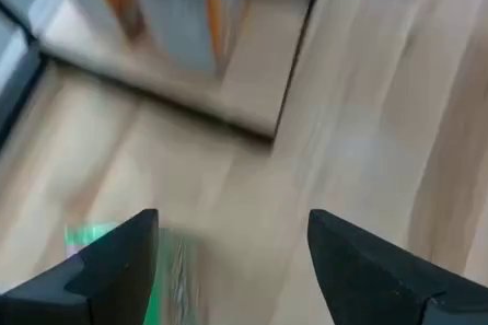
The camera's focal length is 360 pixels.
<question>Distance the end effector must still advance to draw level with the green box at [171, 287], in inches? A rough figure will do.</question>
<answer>Around 5 in</answer>
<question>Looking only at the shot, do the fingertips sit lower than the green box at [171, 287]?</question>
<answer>No</answer>
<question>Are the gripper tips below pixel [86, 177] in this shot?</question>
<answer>Yes</answer>
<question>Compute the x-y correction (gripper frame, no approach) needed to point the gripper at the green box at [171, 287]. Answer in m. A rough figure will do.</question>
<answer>Left: 0.04 m, down: 0.12 m</answer>
